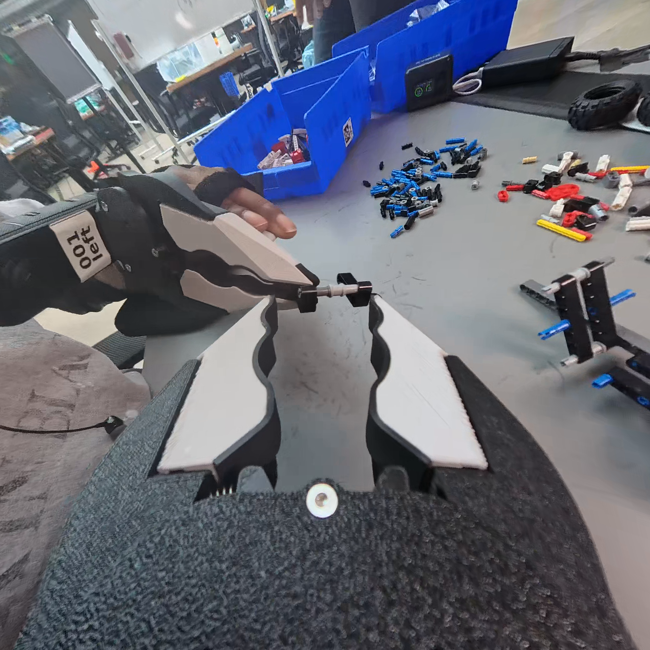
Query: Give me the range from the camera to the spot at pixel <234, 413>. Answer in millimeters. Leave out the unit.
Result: 73
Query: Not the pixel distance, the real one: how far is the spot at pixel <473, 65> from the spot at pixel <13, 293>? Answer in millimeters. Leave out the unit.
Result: 761
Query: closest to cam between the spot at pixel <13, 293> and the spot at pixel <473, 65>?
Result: spot at pixel <13, 293>
